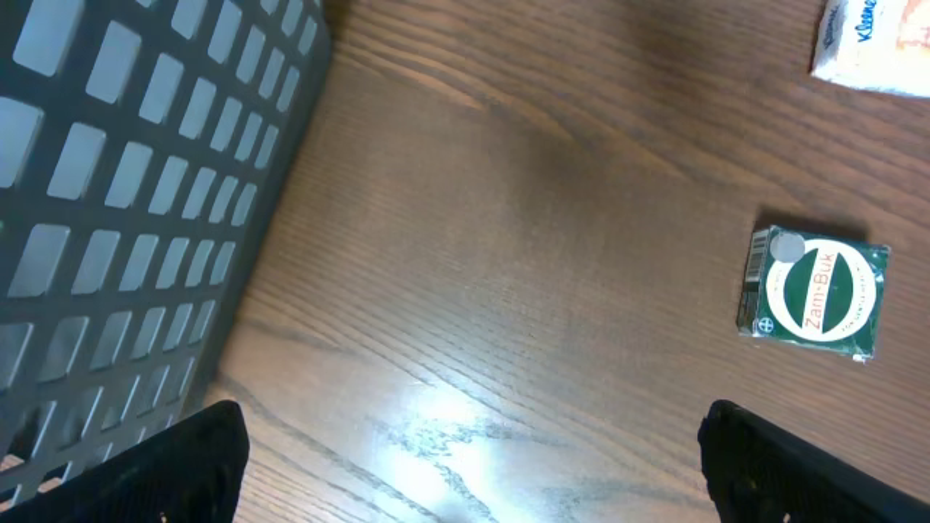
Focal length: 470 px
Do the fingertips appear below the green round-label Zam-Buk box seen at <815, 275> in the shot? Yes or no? Yes.
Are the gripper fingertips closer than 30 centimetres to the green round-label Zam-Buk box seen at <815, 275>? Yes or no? Yes.
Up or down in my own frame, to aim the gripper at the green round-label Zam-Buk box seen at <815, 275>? Down.
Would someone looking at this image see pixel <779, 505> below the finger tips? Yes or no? Yes.
